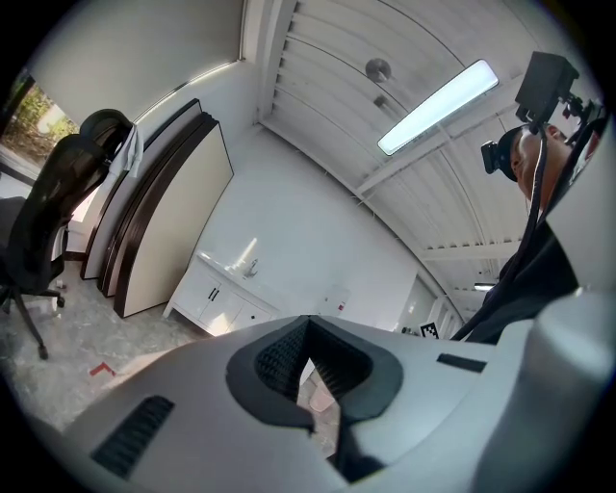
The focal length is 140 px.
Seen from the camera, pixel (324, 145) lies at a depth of 203 cm.
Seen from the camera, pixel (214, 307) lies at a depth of 124 cm.
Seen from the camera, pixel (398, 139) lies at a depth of 105 cm.
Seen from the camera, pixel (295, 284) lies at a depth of 200 cm.
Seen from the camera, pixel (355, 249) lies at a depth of 236 cm.
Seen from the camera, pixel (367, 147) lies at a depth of 168 cm.
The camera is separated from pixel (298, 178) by 218 cm.
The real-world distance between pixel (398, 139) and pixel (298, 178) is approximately 151 cm.
